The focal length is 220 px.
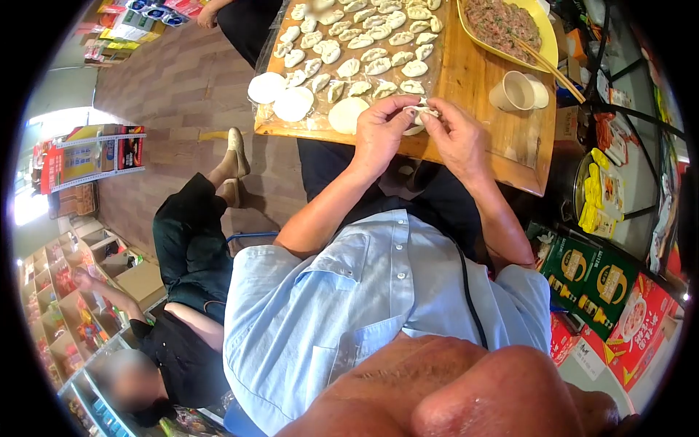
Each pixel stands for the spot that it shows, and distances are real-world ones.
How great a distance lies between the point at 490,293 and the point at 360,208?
336 mm

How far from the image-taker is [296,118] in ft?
1.29

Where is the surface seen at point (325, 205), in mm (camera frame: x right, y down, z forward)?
(-44, -27, 341)

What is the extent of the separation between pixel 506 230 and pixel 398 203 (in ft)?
0.83

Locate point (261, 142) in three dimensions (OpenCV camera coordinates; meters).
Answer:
(-0.503, -0.433, 1.086)

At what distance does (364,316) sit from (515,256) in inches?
11.48

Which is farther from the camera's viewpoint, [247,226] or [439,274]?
[247,226]

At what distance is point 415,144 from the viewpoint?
15.50 inches

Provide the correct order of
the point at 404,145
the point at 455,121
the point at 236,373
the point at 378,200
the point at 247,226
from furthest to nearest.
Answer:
the point at 247,226 → the point at 378,200 → the point at 404,145 → the point at 455,121 → the point at 236,373

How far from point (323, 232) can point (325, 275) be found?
116mm

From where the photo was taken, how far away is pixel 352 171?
0.31m

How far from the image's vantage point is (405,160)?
1028 mm

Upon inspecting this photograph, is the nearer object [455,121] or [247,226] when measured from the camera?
[455,121]

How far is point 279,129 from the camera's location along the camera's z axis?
41.8cm

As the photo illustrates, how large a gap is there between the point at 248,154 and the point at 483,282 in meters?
1.27

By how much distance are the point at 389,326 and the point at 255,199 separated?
1.20m

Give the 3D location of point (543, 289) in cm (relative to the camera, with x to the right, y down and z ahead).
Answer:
(32.4, 11.4, 27.0)

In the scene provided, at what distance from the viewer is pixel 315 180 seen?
0.53 m

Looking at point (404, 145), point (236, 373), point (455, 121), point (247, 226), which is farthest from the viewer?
point (247, 226)

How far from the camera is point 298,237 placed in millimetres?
370

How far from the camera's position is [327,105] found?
39.5cm

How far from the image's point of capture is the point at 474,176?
282 mm

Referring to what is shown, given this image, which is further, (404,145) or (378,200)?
(378,200)
